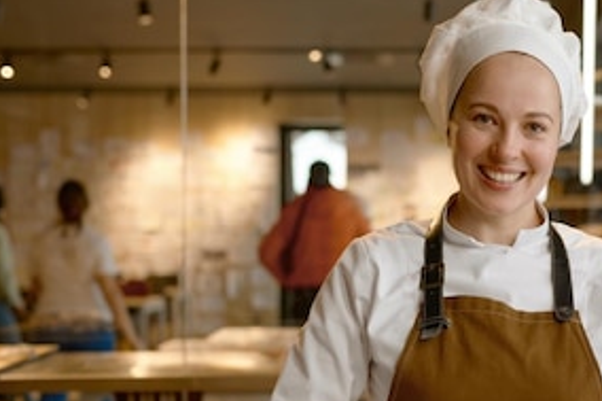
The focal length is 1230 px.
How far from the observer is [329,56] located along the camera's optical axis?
4730 mm

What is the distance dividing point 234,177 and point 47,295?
0.81 meters

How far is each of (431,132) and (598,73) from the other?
67cm

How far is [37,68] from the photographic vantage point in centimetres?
468

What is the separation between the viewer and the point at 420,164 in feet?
14.9

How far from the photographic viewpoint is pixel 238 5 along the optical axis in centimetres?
452

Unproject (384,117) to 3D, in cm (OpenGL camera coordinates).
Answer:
(31, 30, -456)

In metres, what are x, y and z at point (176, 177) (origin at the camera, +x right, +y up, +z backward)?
(-0.45, 0.08, -4.45)

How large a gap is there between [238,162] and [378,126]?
1.77ft

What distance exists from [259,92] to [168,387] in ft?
4.17

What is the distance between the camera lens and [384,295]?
1580 mm

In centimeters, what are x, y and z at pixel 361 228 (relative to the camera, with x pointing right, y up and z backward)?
(22, -10, -449)

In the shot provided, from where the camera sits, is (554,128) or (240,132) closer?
(554,128)

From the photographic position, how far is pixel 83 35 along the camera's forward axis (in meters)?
4.69

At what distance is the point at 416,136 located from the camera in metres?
4.54

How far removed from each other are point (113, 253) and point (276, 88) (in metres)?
0.87

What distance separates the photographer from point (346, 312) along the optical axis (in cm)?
158

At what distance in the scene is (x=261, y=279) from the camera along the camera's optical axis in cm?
451

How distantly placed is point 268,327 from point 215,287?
243 millimetres

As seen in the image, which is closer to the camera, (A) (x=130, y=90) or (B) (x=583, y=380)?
(B) (x=583, y=380)

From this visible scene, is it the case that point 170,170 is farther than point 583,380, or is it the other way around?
point 170,170
